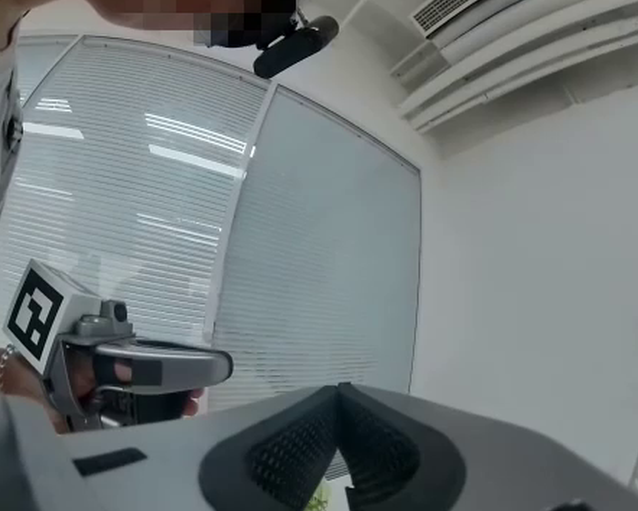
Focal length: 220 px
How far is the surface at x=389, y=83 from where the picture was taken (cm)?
roughly 140.7 cm
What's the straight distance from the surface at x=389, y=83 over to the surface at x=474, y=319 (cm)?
roughly 175.9 cm
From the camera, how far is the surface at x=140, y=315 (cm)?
roughly 59.8 cm
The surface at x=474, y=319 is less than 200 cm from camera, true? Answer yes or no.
yes
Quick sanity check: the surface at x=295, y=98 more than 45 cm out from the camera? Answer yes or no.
yes
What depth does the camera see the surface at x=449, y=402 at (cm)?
roughly 96.5 cm
